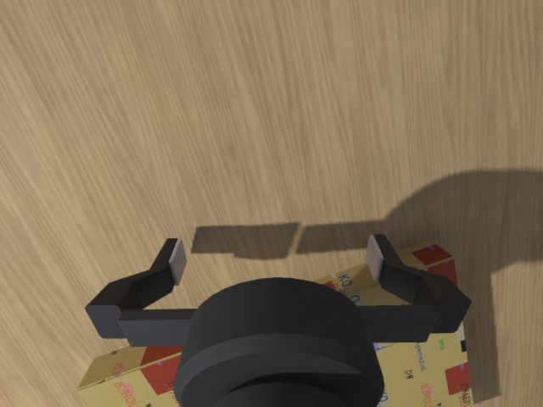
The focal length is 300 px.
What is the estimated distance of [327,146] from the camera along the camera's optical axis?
6.49 inches

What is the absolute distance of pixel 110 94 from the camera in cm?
14.5

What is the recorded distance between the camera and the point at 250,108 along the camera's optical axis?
15.4 centimetres

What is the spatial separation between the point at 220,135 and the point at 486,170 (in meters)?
0.158

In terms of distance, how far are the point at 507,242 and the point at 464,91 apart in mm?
107

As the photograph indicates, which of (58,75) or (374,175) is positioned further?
(374,175)

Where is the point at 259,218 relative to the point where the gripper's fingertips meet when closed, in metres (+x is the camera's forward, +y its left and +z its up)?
(0.009, 0.009, 0.016)

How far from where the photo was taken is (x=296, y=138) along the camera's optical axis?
6.37 inches

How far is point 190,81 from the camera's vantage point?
147 mm

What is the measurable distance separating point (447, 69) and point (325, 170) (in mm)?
82

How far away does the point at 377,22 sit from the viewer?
0.147m

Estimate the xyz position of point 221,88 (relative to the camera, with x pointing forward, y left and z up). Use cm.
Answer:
(15.0, 2.5, 5.7)

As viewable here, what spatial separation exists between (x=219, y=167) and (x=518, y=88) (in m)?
0.171

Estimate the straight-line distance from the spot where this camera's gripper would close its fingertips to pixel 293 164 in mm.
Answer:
47

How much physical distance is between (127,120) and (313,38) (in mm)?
100

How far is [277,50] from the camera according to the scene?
14.7cm

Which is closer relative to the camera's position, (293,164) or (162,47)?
(162,47)

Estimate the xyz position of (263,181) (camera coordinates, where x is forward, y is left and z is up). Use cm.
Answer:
(16.8, 0.5, 1.2)

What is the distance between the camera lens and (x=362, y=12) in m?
0.145

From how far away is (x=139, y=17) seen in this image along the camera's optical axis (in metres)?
0.136

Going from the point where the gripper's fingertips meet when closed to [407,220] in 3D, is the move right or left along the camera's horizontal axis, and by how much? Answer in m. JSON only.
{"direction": "right", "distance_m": 0.082}

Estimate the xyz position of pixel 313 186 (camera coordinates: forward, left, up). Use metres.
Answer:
(0.172, -0.024, 0.009)

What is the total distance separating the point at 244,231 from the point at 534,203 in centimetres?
18.5
